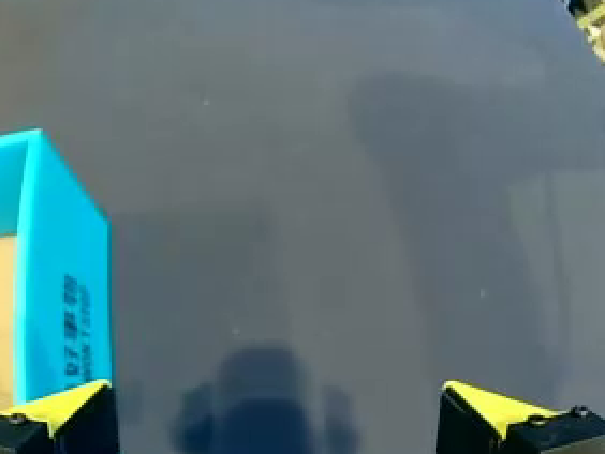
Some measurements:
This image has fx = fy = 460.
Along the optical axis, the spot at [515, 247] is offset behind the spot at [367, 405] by 6.3 centimetres.
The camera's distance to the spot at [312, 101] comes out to 44.1 centimetres.
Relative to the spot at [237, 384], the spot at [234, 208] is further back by 5.8 centimetres.
